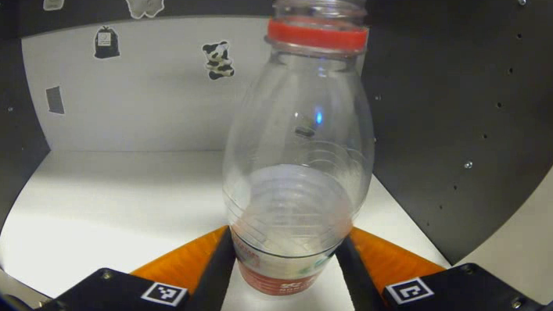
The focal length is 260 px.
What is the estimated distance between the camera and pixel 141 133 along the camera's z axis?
1.048 feet

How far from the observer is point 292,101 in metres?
0.077

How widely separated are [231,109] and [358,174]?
264 mm

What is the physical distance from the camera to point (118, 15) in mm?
209

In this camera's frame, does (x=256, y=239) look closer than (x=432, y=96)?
Yes

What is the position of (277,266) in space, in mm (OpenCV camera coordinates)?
(0, 61, 110)

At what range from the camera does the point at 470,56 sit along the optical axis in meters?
0.145

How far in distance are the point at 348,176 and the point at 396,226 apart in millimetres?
215

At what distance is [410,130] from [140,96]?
333mm

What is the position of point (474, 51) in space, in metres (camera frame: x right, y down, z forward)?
(0.163, -0.087, 0.139)

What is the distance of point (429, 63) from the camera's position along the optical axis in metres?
0.197

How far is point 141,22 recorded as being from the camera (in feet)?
0.735

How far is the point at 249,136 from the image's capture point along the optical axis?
87 mm

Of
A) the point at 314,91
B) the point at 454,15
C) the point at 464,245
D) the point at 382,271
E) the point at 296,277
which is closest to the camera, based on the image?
the point at 314,91

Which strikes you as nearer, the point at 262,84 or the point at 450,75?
the point at 262,84

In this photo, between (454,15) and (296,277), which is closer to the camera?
(296,277)

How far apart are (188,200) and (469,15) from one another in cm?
35.3

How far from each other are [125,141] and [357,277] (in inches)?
13.72

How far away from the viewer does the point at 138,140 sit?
0.326 m

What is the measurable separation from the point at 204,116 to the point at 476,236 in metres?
0.351

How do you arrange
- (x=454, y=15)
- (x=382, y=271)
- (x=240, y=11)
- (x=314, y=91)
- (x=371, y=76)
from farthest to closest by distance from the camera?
(x=371, y=76), (x=240, y=11), (x=454, y=15), (x=382, y=271), (x=314, y=91)

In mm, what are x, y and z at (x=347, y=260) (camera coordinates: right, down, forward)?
(36, 65, 118)

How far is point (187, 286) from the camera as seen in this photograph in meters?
0.090
